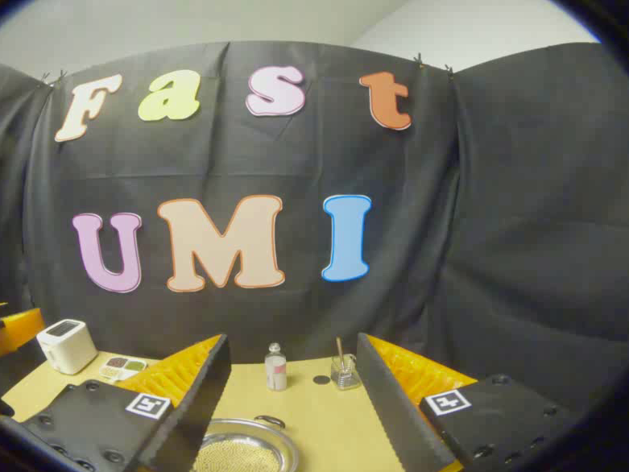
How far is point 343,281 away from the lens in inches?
32.89

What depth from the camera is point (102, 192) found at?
0.576 meters

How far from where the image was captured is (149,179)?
2.077 ft

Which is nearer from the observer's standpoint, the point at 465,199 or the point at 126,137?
the point at 126,137

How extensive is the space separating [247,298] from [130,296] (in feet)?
1.271

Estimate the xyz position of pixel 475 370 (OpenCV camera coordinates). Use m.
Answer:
(0.616, 0.567, 0.700)

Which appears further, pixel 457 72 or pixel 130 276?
pixel 457 72

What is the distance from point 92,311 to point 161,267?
33.8 centimetres

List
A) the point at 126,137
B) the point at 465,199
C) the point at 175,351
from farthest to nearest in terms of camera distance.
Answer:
the point at 465,199 > the point at 175,351 > the point at 126,137

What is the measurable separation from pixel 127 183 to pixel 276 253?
52.5 centimetres

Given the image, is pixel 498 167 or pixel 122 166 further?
pixel 498 167

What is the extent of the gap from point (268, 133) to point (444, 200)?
2.304ft

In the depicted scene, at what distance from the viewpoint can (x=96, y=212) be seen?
57.0 cm

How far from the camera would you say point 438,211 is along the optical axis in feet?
2.973

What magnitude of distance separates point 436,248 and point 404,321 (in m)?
0.349

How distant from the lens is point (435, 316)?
94.6 cm

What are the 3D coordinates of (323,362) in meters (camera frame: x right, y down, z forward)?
(0.040, 0.517, 0.834)

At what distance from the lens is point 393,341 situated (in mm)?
945

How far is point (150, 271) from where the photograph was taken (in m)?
0.662

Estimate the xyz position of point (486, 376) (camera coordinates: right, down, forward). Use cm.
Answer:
(63.8, 57.6, 64.4)

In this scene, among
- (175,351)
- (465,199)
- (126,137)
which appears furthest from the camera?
(465,199)

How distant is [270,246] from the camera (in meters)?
0.749

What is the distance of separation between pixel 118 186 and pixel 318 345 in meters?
0.894
